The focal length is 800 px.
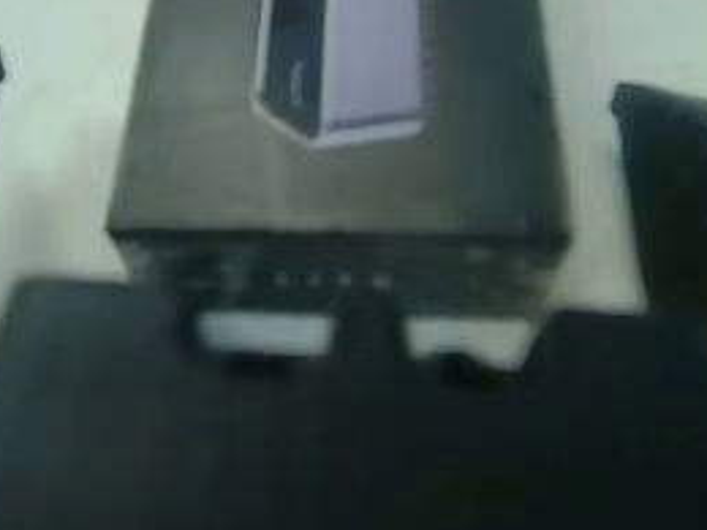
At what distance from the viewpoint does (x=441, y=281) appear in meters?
0.102

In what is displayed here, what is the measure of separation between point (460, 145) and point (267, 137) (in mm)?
24

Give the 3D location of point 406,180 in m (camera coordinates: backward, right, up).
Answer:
(-0.097, 0.006, 0.010)

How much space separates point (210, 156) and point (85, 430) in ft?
0.178

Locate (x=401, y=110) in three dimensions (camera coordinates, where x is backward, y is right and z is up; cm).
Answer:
(-10.1, 0.6, 2.0)

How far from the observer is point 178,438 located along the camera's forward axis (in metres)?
0.050

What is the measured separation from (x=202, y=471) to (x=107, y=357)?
1.1 cm

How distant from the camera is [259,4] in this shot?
0.356 ft

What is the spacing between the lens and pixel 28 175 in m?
0.124

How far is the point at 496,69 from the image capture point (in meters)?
0.104

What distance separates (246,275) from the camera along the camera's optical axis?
0.332ft

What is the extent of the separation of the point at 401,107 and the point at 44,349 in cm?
6.0

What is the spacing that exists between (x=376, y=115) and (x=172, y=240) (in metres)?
0.030

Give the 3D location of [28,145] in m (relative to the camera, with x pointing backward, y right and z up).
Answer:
(-0.126, -0.053, 0.019)

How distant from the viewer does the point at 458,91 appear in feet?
0.336

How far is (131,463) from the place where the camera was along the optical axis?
49mm

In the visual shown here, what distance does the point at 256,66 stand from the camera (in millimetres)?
104

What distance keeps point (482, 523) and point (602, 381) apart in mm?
14
